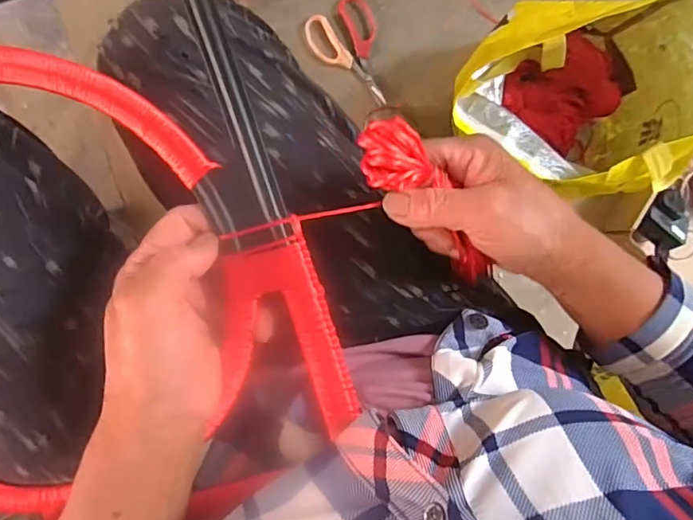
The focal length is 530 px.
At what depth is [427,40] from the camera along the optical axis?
0.74m

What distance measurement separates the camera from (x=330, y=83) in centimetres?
72.6

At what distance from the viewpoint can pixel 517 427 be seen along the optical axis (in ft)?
0.85

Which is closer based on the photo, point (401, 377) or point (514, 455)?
point (514, 455)

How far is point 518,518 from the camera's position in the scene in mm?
221

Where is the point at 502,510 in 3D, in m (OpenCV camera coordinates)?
(0.068, 0.111, 0.226)

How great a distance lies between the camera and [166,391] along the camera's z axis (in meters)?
0.27

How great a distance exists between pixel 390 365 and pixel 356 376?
0.02m

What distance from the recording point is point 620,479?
0.777 ft

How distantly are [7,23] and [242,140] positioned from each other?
610 mm

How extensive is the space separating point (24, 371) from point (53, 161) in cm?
15.5

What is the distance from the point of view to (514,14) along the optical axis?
62.1 centimetres

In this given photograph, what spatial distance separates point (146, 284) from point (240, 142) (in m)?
0.09

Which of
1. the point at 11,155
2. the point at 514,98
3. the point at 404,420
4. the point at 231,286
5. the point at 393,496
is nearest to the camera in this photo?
the point at 393,496

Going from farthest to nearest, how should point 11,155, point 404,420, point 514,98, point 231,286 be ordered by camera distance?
point 514,98, point 11,155, point 231,286, point 404,420

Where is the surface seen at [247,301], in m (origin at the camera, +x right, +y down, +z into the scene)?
(-0.058, 0.025, 0.309)

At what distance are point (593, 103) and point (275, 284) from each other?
0.63 m

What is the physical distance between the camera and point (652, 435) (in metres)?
0.26

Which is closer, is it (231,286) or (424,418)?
(424,418)

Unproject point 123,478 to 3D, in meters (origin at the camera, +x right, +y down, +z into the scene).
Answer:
(-0.116, 0.114, 0.270)

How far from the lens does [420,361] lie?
32.9 cm

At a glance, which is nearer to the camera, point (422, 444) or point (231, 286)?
point (422, 444)

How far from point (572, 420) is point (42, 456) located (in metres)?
0.30
